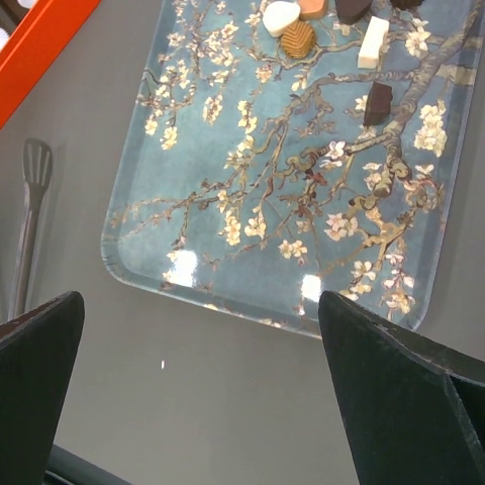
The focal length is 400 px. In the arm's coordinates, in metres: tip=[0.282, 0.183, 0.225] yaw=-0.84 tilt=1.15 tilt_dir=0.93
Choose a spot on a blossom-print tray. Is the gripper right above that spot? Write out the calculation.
Blossom-print tray: at (258, 199)
Where the gripper would land: (301, 321)
Offset right in the image ≈ -0.034 m
Offset up in the image ≈ 0.111 m
Image right, in the arm's axes = (cos(yaw), sin(yaw)) = (cos(-0.84), sin(-0.84)) = (0.667, -0.745)
Image up, in the arm's axes = (-sin(yaw), cos(yaw)) = (0.745, 0.667)
Move = offset right × image right + offset up × image up = -0.034 × (0.667, -0.745) + 0.111 × (0.745, 0.667) = (0.060, 0.099) m
Target = tip + move = (0.282, 0.183) + (0.060, 0.099) = (0.342, 0.282) m
Distance to move = √(0.060² + 0.099²) = 0.116 m
Lined up (within 0.02 m)? 0.116 ≥ 0.02, so no
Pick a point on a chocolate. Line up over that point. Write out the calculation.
Chocolate: at (379, 98)
Where the gripper would land: (301, 321)
Offset right in the image ≈ 0.076 m
Offset up in the image ≈ 0.172 m
Image right, in the arm's axes = (cos(yaw), sin(yaw)) = (cos(-0.84), sin(-0.84)) = (0.667, -0.745)
Image up, in the arm's axes = (-sin(yaw), cos(yaw)) = (0.745, 0.667)
Move = offset right × image right + offset up × image up = 0.076 × (0.667, -0.745) + 0.172 × (0.745, 0.667) = (0.179, 0.058) m
Target = tip + move = (0.282, 0.183) + (0.179, 0.058) = (0.461, 0.241) m
Distance to move = √(0.179² + 0.058²) = 0.188 m
Lined up to begin with (within 0.02 m)? 0.188 ≥ 0.02, so no
